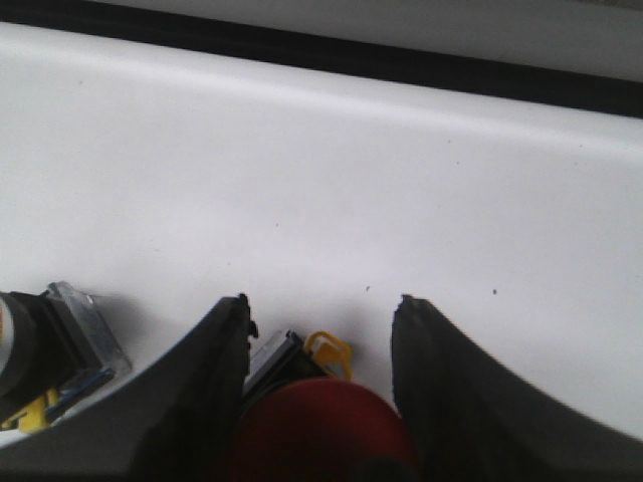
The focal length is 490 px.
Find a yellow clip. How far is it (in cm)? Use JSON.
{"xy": [331, 351], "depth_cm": 16.7}
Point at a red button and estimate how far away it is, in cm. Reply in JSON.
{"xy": [316, 427], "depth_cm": 10.2}
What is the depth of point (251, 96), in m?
0.20
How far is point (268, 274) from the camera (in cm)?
17.8
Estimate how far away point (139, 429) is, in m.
0.07
